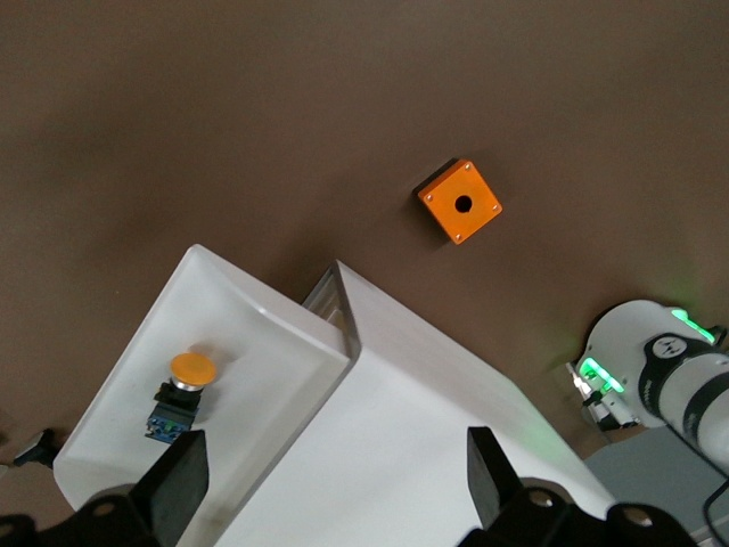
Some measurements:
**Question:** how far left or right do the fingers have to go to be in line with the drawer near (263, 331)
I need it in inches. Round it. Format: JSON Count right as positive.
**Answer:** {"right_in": -3}

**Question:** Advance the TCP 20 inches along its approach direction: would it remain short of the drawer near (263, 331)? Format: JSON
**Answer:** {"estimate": false}

